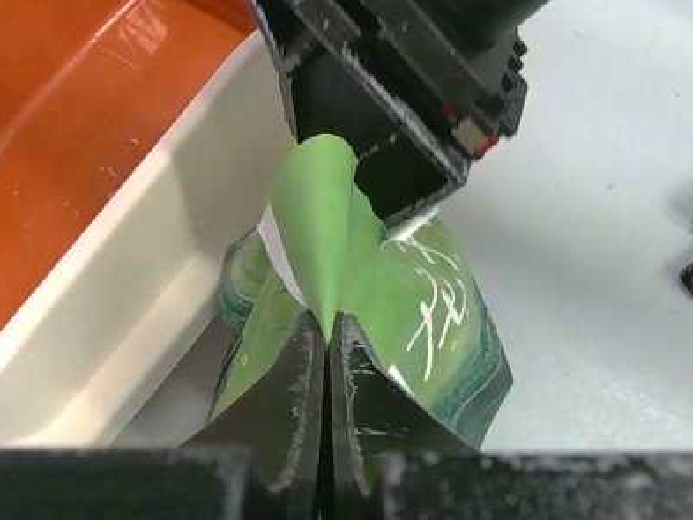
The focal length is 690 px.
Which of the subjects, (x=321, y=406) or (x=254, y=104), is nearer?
(x=321, y=406)

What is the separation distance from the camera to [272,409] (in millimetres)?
96

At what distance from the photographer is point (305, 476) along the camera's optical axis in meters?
0.074

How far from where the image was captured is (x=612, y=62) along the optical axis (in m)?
0.470

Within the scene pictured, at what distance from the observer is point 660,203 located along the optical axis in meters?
0.435

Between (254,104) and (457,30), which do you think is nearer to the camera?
(457,30)

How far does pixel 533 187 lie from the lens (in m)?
0.447

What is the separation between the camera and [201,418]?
419 millimetres

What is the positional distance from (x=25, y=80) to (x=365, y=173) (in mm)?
377

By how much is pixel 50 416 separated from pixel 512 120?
249mm

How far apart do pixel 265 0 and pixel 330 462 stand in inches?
6.06

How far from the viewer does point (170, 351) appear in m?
0.336

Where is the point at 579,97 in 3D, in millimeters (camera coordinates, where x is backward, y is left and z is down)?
(-464, -157, -110)

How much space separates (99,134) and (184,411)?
0.697ft

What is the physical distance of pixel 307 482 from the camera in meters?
0.072

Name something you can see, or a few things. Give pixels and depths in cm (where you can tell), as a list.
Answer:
- litter box [119, 326]: 32.7 cm
- green pouch [427, 318]

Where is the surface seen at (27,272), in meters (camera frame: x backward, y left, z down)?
(-0.463, 0.217, 0.008)

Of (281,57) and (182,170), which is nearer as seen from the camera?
(281,57)
